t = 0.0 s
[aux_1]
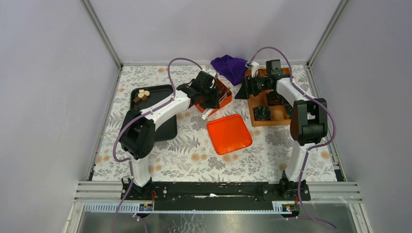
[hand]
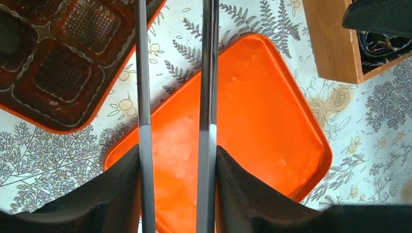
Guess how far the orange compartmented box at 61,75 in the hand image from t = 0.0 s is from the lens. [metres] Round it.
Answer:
Roughly 0.21 meters from the viewpoint.
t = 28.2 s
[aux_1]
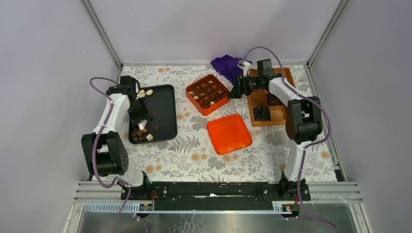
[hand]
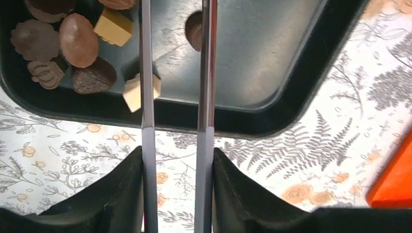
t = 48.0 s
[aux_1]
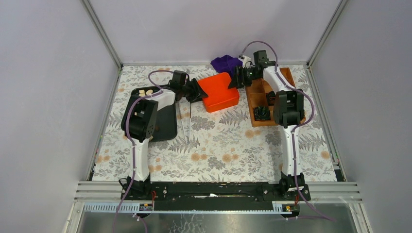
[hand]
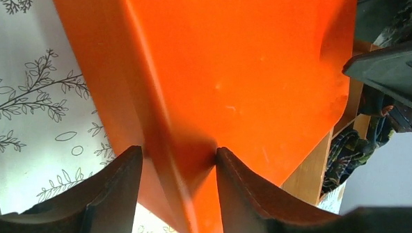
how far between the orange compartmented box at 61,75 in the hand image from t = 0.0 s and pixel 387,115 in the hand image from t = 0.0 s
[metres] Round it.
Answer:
Roughly 0.36 meters in a straight line.
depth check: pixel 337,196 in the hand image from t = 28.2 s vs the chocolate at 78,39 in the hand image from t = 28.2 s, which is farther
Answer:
Pixel 337,196 in the hand image from t = 28.2 s is farther.
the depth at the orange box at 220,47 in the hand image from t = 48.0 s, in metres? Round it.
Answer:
It's about 0.13 meters away.
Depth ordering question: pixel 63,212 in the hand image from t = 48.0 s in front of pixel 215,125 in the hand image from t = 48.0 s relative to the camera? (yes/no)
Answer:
yes
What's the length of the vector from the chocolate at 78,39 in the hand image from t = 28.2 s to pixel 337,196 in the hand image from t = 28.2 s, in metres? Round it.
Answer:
Best guess: 0.36 meters.
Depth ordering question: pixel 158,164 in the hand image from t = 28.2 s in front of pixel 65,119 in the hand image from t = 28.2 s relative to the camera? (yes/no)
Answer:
no
